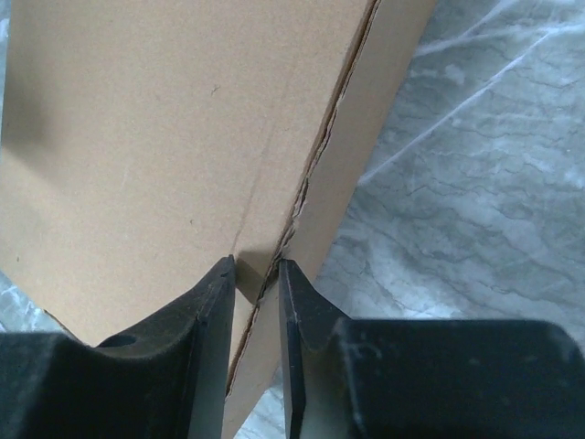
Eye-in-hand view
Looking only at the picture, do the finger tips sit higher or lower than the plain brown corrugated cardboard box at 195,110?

Lower.

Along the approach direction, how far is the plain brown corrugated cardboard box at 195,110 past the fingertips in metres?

Approx. 0.041 m.

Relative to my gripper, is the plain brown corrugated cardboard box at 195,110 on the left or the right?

Left.

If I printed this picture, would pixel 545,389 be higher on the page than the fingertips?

No.

